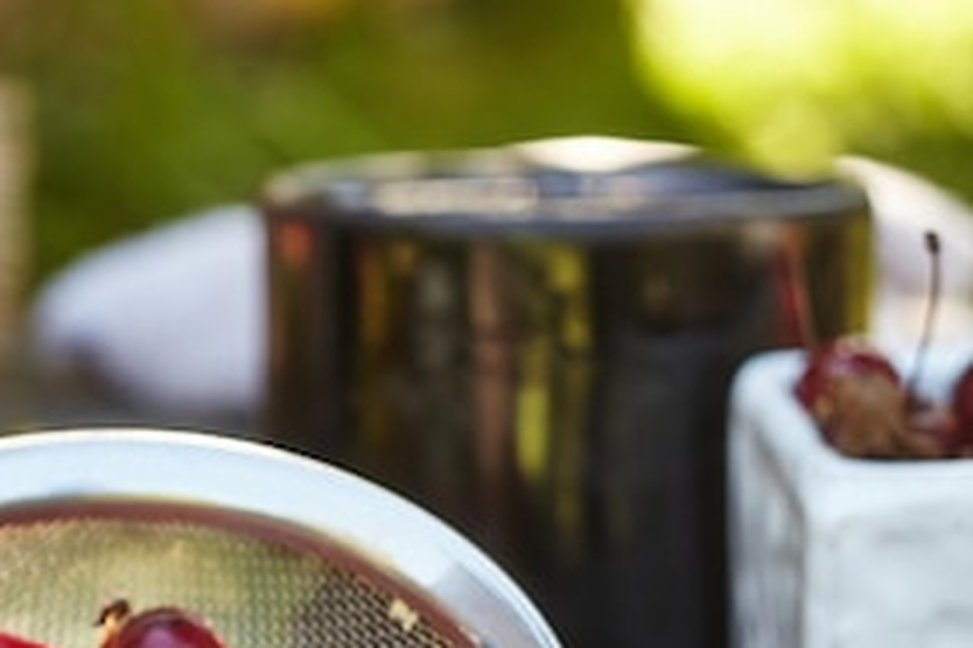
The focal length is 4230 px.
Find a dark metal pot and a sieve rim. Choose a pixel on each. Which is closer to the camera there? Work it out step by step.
Dark metal pot: pixel (558, 366), depth: about 73.6 cm
Sieve rim: pixel (138, 492), depth: about 64.6 cm
Comparison: 64.6 < 73.6
Answer: sieve rim
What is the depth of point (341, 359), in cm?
76.0
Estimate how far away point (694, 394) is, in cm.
73.7
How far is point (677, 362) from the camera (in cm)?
73.7
